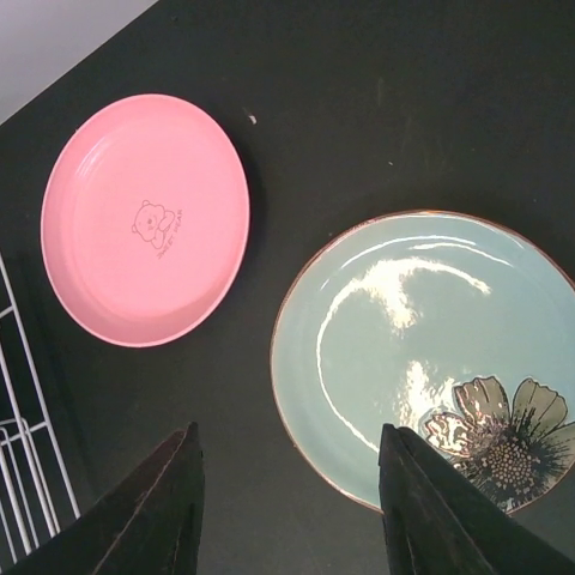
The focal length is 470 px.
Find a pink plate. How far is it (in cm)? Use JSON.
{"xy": [145, 216], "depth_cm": 39.4}
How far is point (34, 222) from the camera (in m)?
0.445
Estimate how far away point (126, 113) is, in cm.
38.2
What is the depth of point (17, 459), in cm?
43.9
